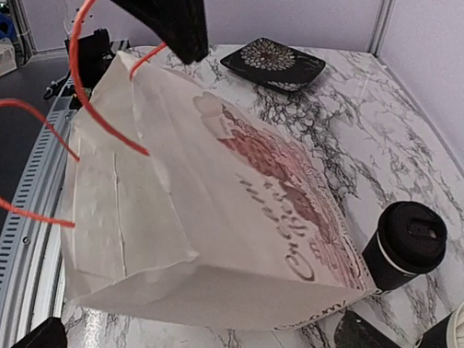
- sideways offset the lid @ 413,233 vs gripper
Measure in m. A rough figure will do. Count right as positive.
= +0.22
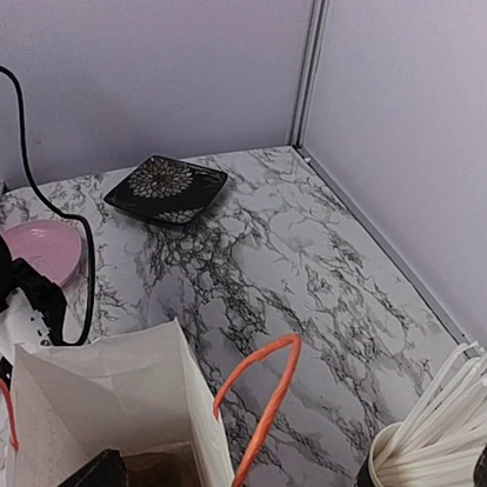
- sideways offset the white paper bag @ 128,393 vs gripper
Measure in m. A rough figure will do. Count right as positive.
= -0.13
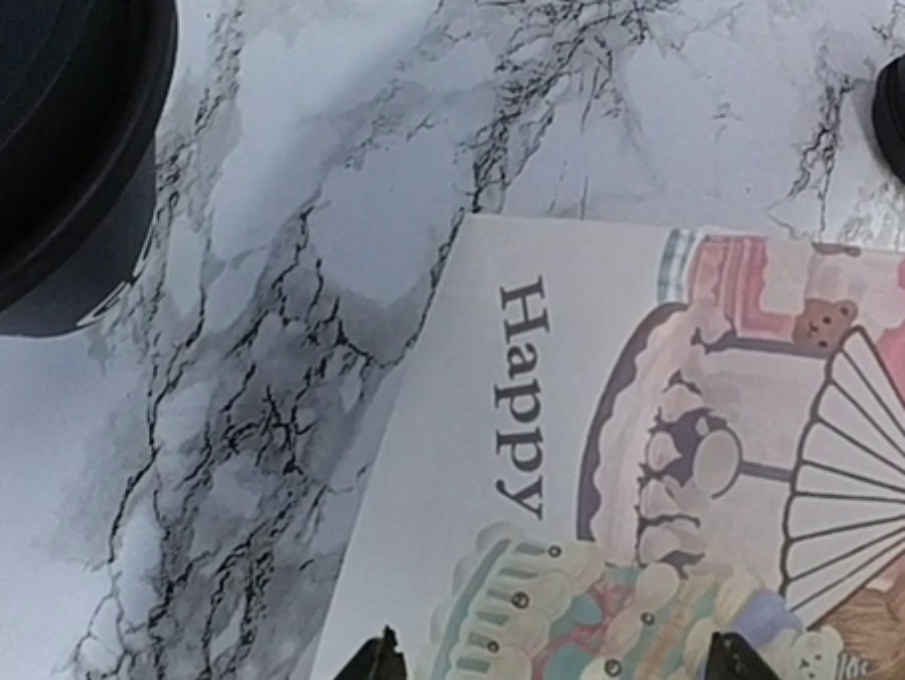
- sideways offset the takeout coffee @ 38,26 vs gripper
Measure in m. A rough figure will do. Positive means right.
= -0.07
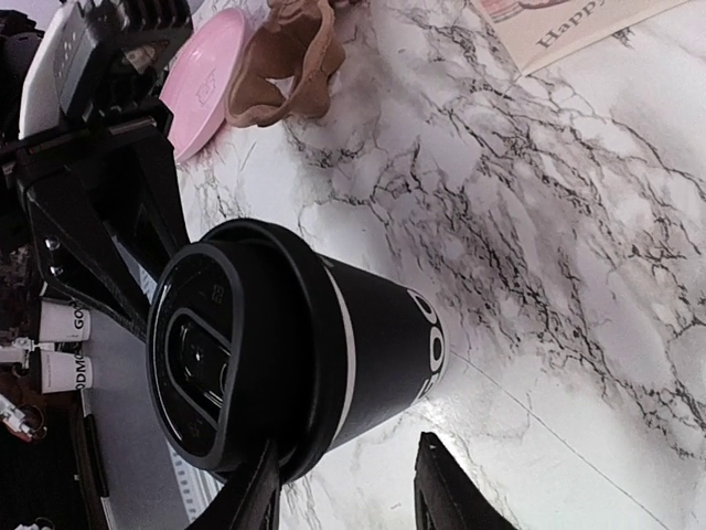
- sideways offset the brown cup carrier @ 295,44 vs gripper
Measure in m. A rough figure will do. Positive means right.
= -0.04
